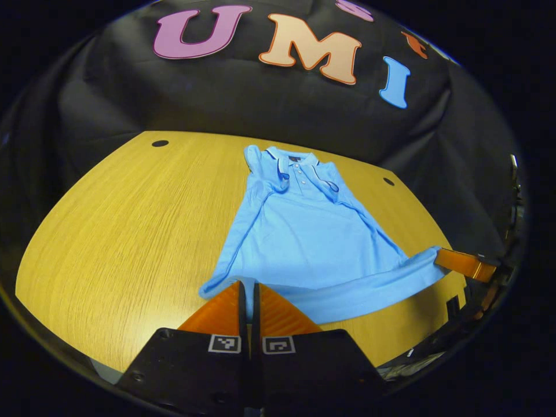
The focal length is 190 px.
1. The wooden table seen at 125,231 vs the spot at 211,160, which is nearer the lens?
the wooden table seen at 125,231
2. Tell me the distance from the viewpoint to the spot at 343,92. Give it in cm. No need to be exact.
approx. 48 centimetres
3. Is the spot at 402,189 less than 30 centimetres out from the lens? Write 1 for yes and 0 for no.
0
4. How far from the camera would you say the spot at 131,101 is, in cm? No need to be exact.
approx. 37 centimetres
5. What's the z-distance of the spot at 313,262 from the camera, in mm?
approx. 273 millimetres
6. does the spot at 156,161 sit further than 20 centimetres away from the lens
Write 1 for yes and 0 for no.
1
